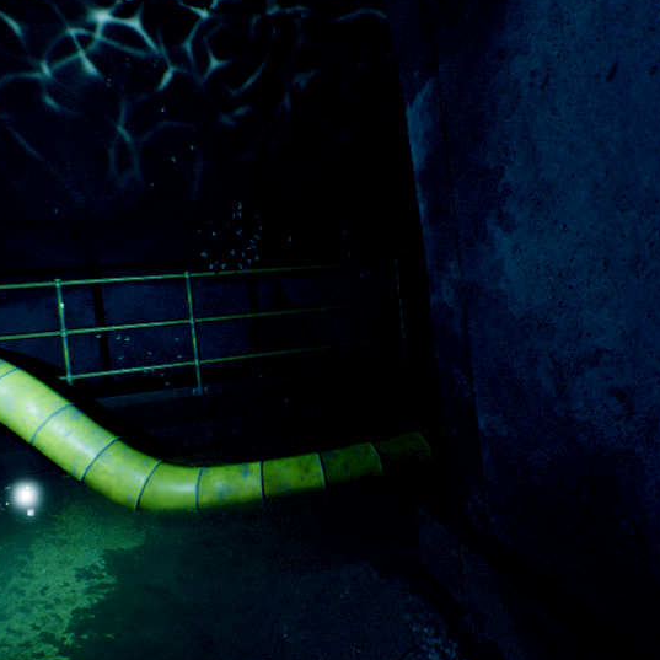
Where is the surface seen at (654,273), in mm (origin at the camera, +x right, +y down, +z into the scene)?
(611, -105, 760)

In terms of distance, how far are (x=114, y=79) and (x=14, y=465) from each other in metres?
4.35

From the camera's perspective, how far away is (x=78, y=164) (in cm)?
491

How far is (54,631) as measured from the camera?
205 centimetres

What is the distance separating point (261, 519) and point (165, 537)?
73 centimetres

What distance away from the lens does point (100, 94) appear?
178 inches

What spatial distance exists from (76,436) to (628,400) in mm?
3450

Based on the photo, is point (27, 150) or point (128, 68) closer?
point (128, 68)

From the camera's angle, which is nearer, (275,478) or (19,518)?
(275,478)

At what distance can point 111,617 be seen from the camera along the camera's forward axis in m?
2.12

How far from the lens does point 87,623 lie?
6.85 ft

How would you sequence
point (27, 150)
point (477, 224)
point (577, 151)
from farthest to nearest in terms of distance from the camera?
point (27, 150) → point (477, 224) → point (577, 151)

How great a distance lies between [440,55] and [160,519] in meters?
3.67

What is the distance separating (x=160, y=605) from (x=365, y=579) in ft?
3.77

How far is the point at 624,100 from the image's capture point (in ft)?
2.55

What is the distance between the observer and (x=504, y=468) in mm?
1222

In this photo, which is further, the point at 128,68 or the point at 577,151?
the point at 128,68

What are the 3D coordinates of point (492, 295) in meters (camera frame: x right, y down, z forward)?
(0.48, -0.10, 1.19)

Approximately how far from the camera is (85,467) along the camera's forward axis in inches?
116

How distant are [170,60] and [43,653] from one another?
530 cm

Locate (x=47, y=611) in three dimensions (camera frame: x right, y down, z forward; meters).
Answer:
(-1.65, 1.64, 2.22)

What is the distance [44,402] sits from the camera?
9.96 ft

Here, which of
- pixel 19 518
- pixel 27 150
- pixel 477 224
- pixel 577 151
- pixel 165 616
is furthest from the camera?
pixel 27 150
